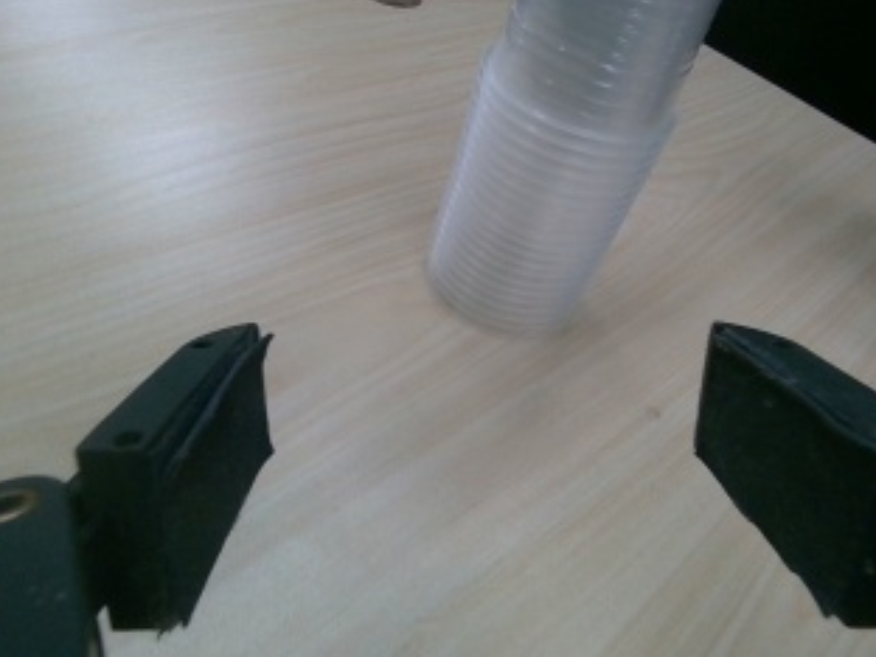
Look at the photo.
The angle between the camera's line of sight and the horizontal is 47°.
